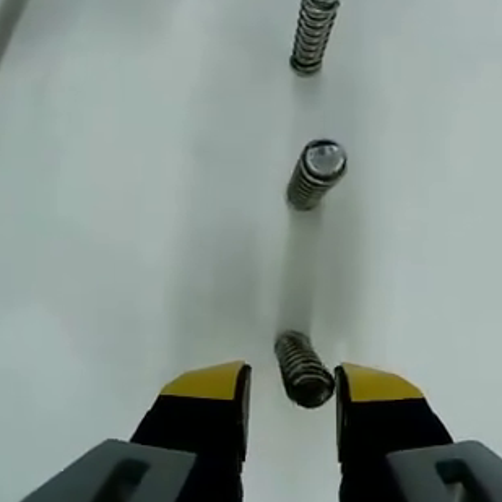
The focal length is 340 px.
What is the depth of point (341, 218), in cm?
16.3
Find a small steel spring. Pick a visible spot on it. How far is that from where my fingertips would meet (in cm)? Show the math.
Where the fingertips would meet: pixel (295, 375), depth ~ 12.5 cm
Small steel spring: pixel (320, 169), depth ~ 10.4 cm
Ahead = object depth - fingertip depth = 10.4 - 12.5 = -2.1 cm
Right of the fingertips ~ 0.7 cm
Down from the fingertips ~ -7.7 cm
Straight-line distance = sqrt(ahead**2 + right**2 + down**2) = sqrt((-2.1)**2 + 0.7**2 + (-7.7)**2) = 8.0 cm
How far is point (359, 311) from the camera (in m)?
0.158
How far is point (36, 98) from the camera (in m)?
0.158
